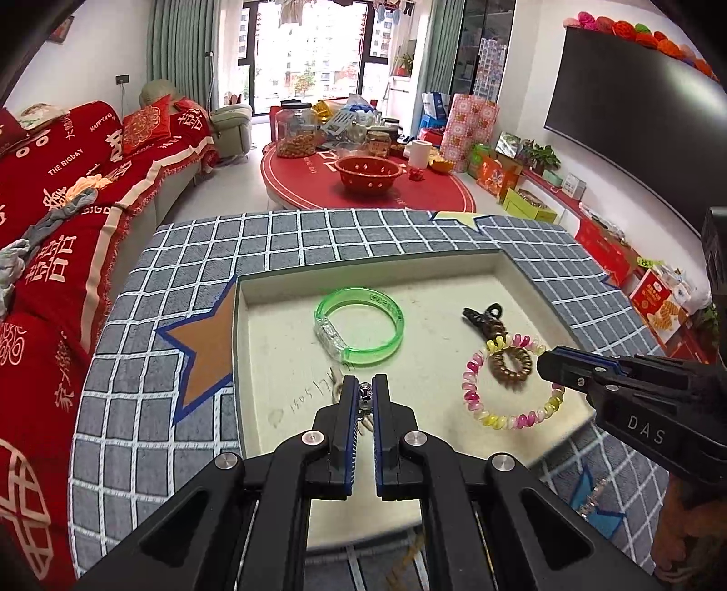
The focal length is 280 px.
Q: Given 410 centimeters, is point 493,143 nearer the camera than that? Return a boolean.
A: true
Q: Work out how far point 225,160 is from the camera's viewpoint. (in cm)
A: 188.8
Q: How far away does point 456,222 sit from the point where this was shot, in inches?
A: 16.0
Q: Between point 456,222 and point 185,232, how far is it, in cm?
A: 40.3
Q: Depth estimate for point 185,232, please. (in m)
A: 0.323
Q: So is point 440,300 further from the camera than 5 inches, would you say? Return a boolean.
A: true
